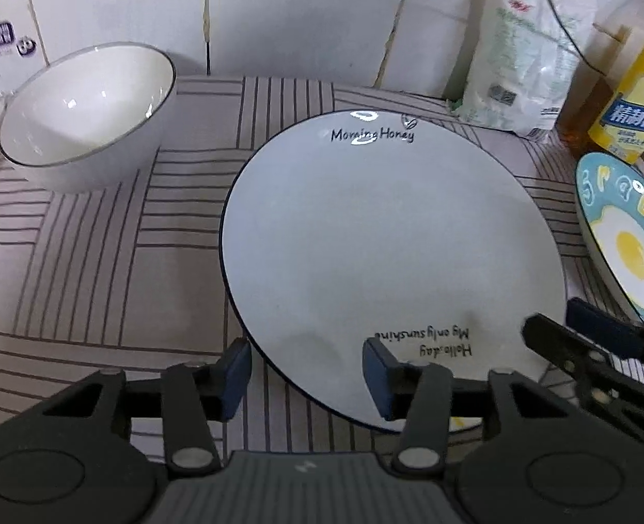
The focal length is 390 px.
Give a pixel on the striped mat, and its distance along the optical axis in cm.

(91,268), 19.2 centimeters

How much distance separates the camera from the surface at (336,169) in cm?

23.1 centimeters

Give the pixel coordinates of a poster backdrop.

No poster backdrop in view, so I can't say.

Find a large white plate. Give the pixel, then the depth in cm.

(380,258), 21.7 centimeters

